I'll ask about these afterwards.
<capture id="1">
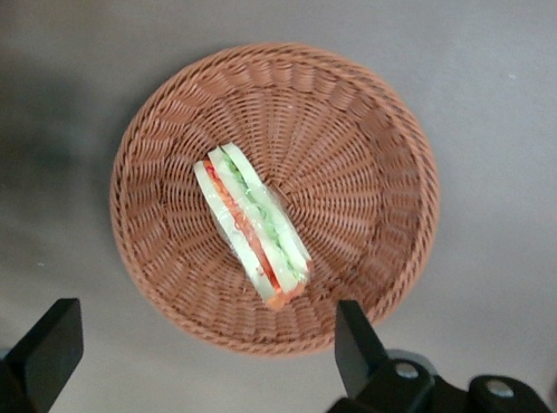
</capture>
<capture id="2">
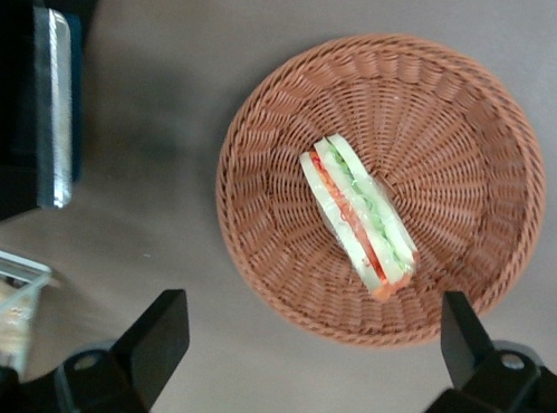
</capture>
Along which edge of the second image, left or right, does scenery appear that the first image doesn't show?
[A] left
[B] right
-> A
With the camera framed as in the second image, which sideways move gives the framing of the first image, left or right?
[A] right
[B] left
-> A
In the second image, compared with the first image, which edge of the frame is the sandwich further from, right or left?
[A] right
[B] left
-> B
